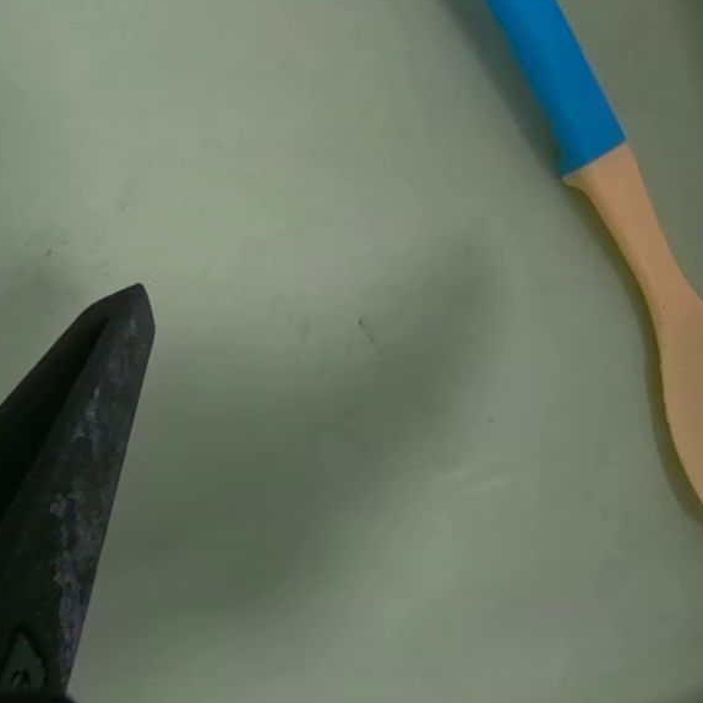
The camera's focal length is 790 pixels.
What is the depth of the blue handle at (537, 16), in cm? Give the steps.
Actual size ≈ 1.3 cm
Opposite edges: (503, 33), (558, 7)
Size in the image = sqrt((558 - 503)^2 + (33 - 7)^2) = 61 px
Depth = focal length * actual size / size in the image = 790 * 1.3 / 61 = 16.8 cm
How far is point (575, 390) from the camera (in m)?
0.189
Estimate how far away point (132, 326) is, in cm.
11.3
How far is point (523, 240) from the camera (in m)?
0.189
